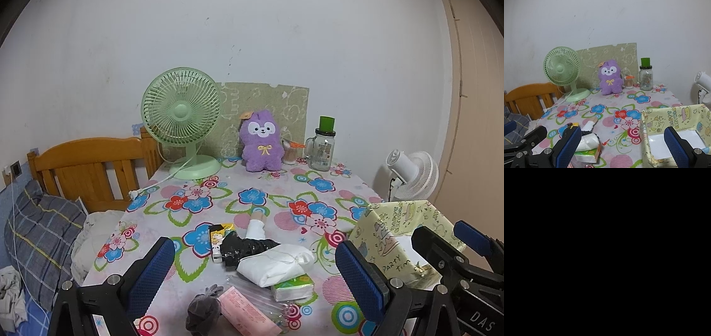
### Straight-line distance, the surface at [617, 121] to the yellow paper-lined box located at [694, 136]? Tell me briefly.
~0.279 m

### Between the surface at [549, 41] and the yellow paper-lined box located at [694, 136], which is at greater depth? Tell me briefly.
Farther: the surface at [549, 41]

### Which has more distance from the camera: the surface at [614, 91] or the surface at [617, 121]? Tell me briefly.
The more distant is the surface at [614, 91].

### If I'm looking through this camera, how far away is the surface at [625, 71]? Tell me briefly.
Depth: 0.751 m.

